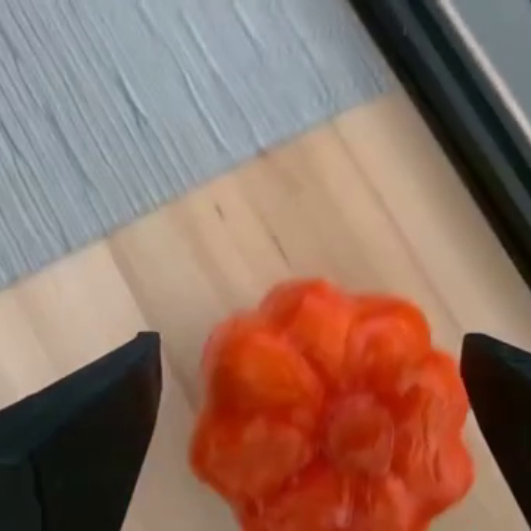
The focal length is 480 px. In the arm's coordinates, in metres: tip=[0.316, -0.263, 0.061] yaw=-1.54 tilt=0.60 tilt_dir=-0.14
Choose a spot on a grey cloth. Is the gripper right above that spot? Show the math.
Grey cloth: at (16, 118)
Spot straight below the gripper: (313, 352)
Gap right in the image ≈ -0.097 m
Gap up in the image ≈ 0.085 m
Image right, in the arm's axes = (cos(yaw), sin(yaw)) = (cos(-1.54), sin(-1.54)) = (0.031, -1.000)
Image up, in the arm's axes = (-sin(yaw), cos(yaw)) = (1.000, 0.031)
Move = gap right × image right + gap up × image up = -0.097 × (0.031, -1.000) + 0.085 × (1.000, 0.031) = (0.082, 0.100) m
New position = tip + move = (0.316, -0.263) + (0.082, 0.100) = (0.398, -0.163) m
Length of the move = √(0.082² + 0.100²) = 0.129 m
Lined up (within 0.02 m)? 0.129 ≥ 0.02, so no
